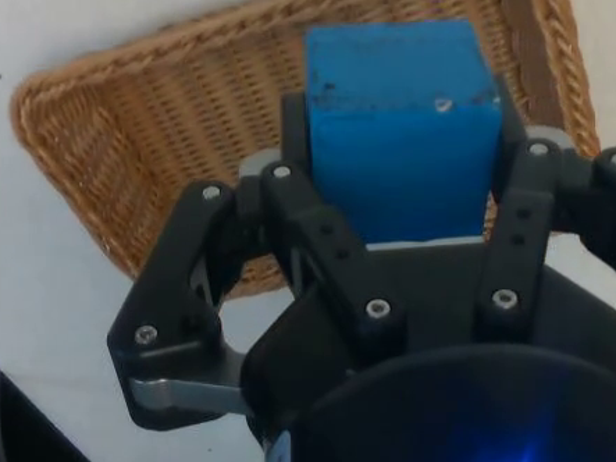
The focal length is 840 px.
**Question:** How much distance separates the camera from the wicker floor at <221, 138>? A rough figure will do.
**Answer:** 0.52 m

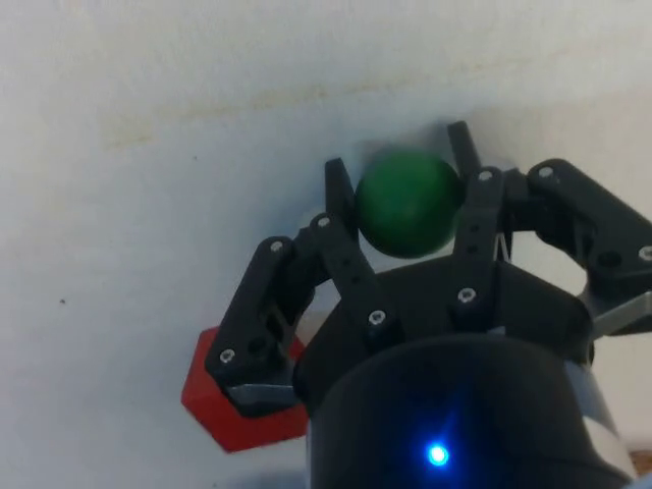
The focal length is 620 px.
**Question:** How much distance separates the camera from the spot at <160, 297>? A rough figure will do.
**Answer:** 0.33 m

